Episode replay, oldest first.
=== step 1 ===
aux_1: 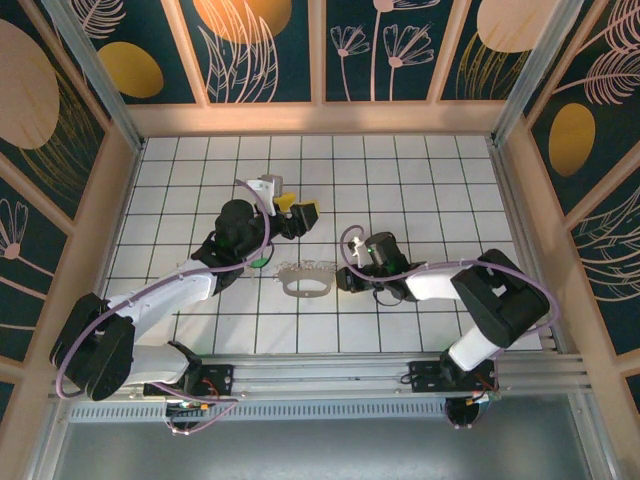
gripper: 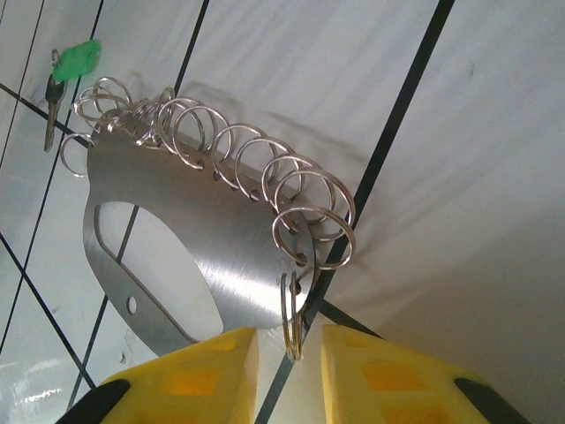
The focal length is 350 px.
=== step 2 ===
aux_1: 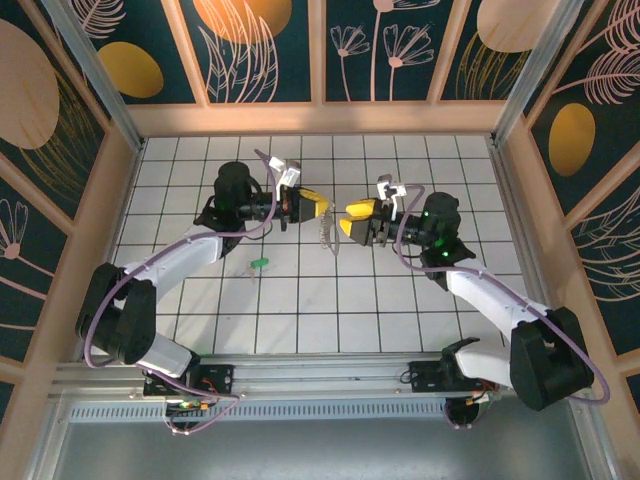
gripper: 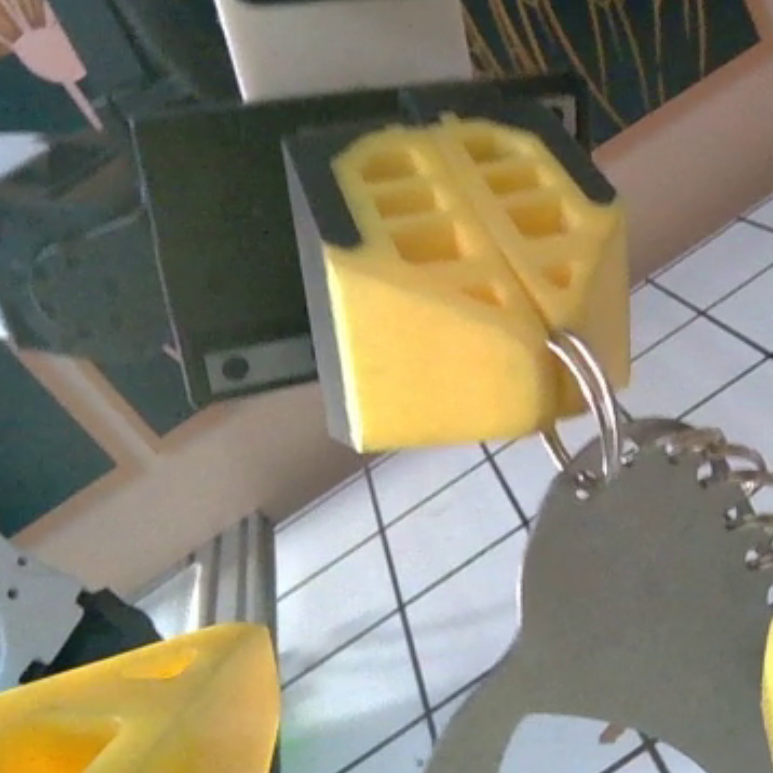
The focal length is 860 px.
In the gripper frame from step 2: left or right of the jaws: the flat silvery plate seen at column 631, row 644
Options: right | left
right
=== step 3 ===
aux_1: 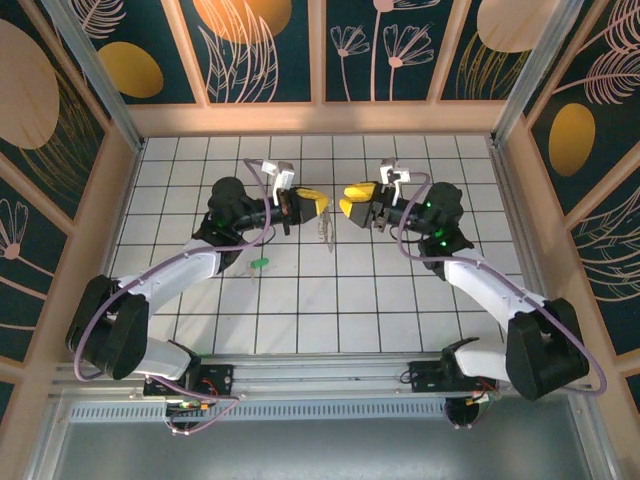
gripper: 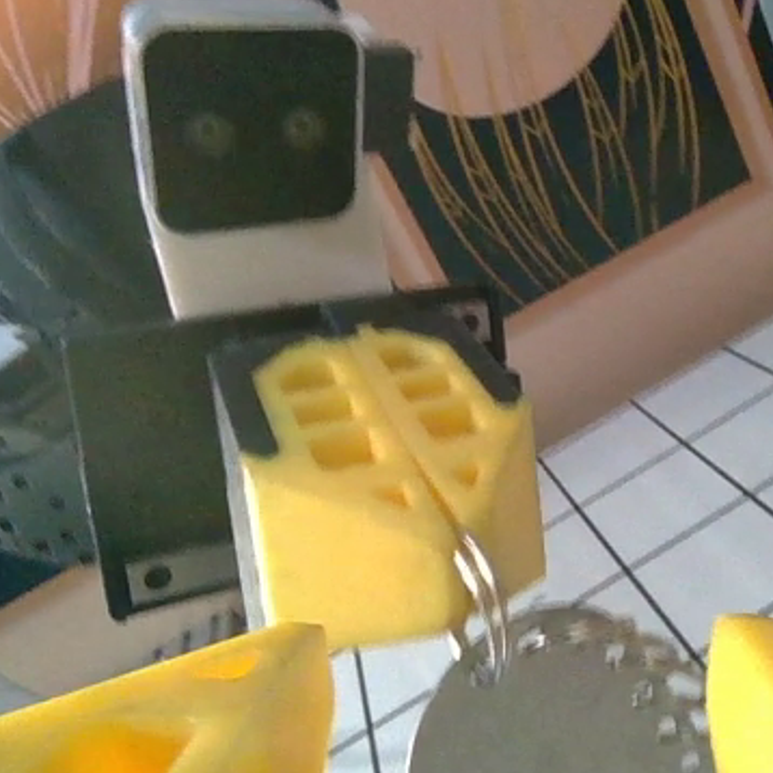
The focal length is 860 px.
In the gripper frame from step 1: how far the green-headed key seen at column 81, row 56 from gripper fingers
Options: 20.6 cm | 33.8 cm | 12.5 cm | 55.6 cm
20.6 cm
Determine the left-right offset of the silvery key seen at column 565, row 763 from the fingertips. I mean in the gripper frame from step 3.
Right by 0.7 cm
